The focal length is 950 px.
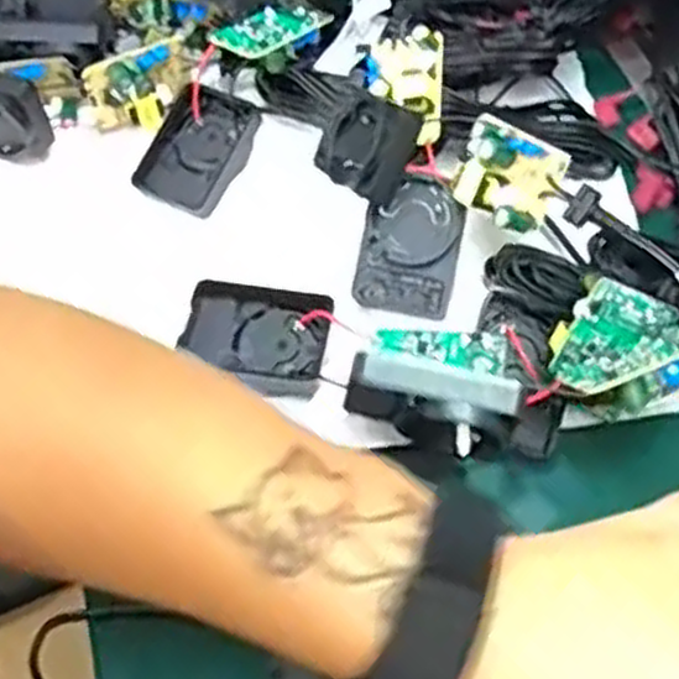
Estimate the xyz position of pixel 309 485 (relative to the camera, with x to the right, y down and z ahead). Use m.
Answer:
(-0.008, 0.037, 0.252)

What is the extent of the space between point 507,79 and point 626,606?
287 millimetres

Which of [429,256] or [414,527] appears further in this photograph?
[429,256]

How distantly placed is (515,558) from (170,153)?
10.84 inches

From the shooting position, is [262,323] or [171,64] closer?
[262,323]

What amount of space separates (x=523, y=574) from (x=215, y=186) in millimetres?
249

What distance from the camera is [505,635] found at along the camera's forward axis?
0.240 meters

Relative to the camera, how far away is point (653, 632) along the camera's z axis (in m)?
0.252

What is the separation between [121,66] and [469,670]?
31.9 centimetres

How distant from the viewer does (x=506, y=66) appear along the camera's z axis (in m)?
0.441

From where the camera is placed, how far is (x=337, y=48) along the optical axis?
457mm

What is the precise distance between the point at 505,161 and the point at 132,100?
0.188 m

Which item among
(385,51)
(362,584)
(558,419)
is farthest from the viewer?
(385,51)

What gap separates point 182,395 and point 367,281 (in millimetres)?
136

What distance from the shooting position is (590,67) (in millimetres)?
469

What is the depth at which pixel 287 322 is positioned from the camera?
1.282 feet

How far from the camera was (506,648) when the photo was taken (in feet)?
0.783

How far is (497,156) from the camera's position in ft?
1.185

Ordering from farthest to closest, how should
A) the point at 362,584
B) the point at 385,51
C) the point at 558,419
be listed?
the point at 385,51 → the point at 558,419 → the point at 362,584

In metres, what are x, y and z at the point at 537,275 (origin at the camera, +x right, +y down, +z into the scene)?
(0.081, -0.027, 0.384)

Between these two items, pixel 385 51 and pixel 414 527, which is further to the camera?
pixel 385 51

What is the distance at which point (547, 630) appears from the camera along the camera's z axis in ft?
0.799

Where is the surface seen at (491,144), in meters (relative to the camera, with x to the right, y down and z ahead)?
(0.059, -0.076, 0.359)
